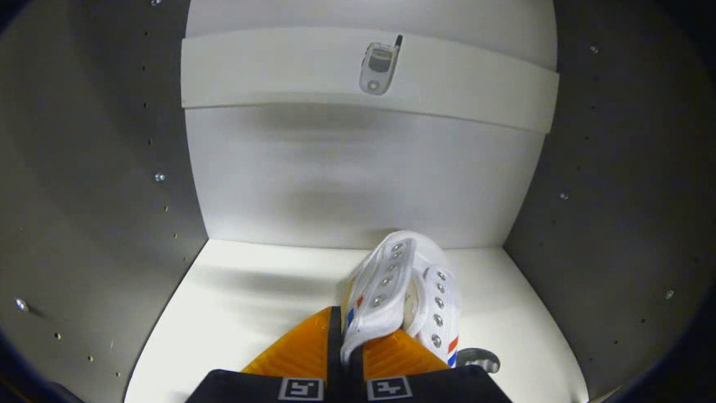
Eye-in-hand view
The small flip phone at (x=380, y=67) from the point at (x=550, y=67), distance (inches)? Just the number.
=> 6.8
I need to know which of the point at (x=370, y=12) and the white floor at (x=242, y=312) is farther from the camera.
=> white floor at (x=242, y=312)
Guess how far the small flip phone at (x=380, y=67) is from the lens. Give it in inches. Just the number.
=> 7.2
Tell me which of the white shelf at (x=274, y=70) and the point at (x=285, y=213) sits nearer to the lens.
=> white shelf at (x=274, y=70)
